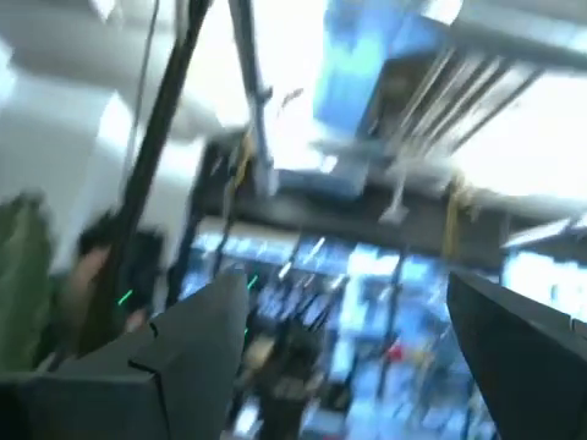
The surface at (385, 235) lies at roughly 4.03 meters from the camera.
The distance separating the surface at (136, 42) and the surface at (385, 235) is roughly 2.75 meters.
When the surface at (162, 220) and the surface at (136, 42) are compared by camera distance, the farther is the surface at (162, 220).
